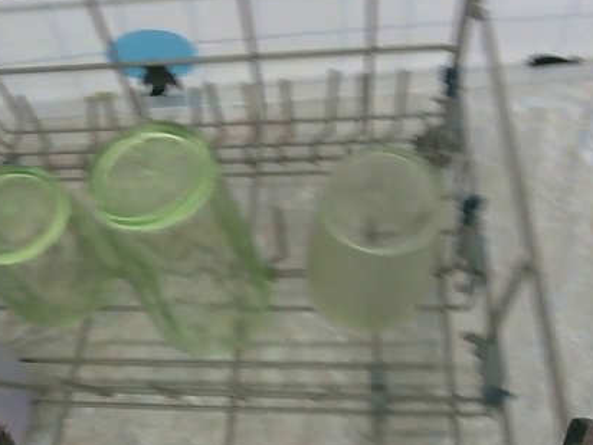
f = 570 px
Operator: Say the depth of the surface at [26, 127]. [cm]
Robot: 56.9 centimetres
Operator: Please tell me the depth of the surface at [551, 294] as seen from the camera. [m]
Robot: 0.404 metres
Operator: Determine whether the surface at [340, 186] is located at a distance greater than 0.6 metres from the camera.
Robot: no
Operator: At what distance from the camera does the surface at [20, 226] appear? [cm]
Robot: 31.4 centimetres
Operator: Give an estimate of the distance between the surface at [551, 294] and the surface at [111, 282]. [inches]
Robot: 12.3 inches
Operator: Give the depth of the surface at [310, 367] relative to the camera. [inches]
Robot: 15.1 inches
